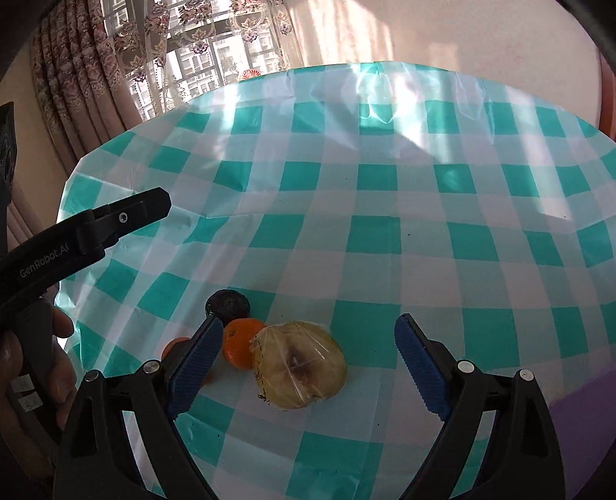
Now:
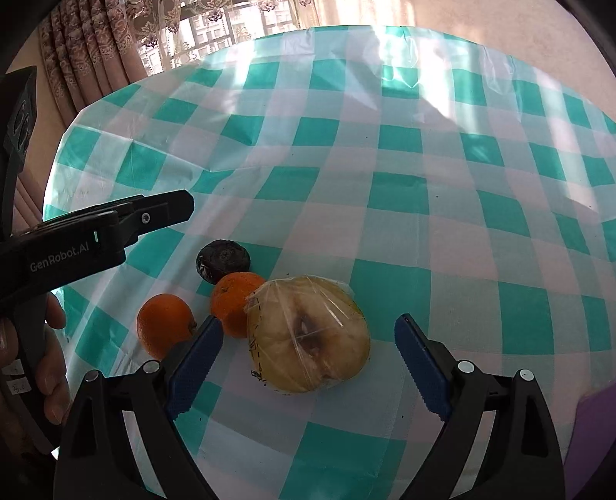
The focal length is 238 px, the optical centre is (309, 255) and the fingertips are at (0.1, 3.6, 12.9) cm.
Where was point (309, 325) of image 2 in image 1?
[299, 358]
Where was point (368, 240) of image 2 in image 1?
[347, 282]
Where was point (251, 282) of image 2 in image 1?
[252, 326]
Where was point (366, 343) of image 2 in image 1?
[343, 369]
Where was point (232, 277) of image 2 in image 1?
[237, 323]
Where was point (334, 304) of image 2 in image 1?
[317, 342]
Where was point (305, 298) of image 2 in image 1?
[295, 338]
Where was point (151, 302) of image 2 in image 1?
[171, 344]
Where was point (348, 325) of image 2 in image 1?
[328, 357]
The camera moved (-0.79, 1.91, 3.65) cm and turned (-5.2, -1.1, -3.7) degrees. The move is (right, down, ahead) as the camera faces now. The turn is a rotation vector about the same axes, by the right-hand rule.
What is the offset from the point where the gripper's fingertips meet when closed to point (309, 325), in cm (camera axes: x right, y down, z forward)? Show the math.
Same point in image 1: (299, 358)
Lens distortion: too large to triangulate
Estimated depth: about 11.1 cm
Right of the camera = (x - centre x) * depth / focal length = (309 - 309) * 11.1 / 238 = 0.0 cm
Down from the camera = (y - centre y) * depth / focal length = (325 - 255) * 11.1 / 238 = 3.3 cm
Offset = (right, down, depth) - fingertips = (0.0, 3.3, 11.1) - (0.1, 3.6, 12.9) = (-0.1, -0.3, -1.8) cm
Between the fingers? yes
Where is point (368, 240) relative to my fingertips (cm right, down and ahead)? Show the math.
Same point in image 1: (347, 282)
Lens distortion: small
With the camera's turn undone = (347, 282) rotated by (5.2, 1.1, 3.7) degrees = (350, 263)
Parallax in y = 263 - 240 = 23 px
Pixels from centre = 263 - 255 = 8 px
Depth = (focal length * move down - pixels from centre * move ahead) / parallax = (238 * 1.91 - 8 * 3.65) / 23 = (454.58 - 29.2) / 23 = 425.38 / 23 = 18.5 cm
Right of the camera = (x - centre x) * depth / focal length = (368 - 309) * 18.5 / 238 = 4.6 cm
Down from the camera = (y - centre y) * depth / focal length = (240 - 255) * 18.5 / 238 = -1.2 cm
Offset = (right, down, depth) - fingertips = (4.6, -1.2, 18.5) - (0.1, 3.6, 12.9) = (4.5, -4.8, 5.6) cm
Between the fingers? no
